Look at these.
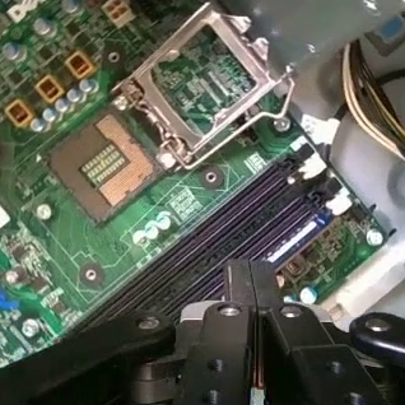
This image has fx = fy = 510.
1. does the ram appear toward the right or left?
right
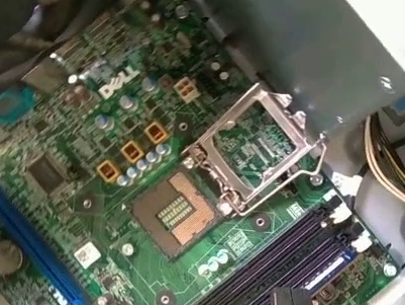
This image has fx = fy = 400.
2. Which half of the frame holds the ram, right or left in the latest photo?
right
